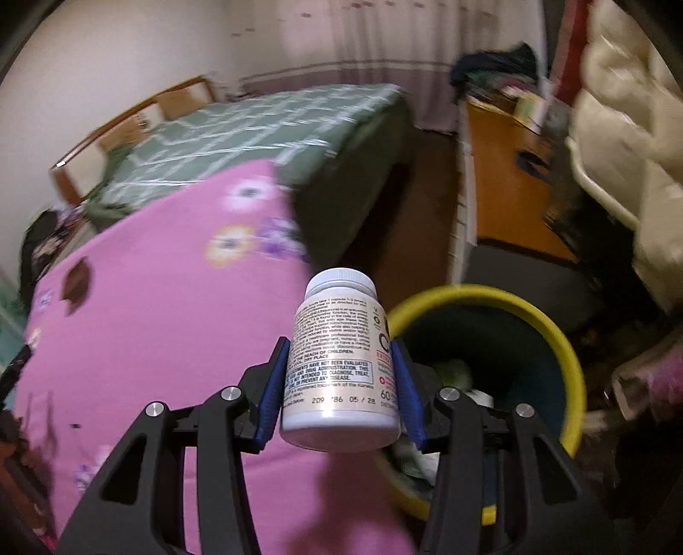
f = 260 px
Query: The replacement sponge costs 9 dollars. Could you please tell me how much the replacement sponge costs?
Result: 9 dollars
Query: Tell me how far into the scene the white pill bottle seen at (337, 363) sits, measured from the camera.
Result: 9.1 centimetres
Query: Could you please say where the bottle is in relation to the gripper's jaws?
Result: The bottle is between the gripper's two jaws.
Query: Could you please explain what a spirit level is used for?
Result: A spirit level is used to check whether a surface is perfectly horizontal or vertical.
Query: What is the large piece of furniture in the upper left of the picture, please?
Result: A bed
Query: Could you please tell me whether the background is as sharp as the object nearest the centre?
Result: No, the background looks blurrier than the object near the centre.
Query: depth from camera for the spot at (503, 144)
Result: 78.6 centimetres
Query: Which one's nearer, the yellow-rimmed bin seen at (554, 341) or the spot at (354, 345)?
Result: the spot at (354, 345)
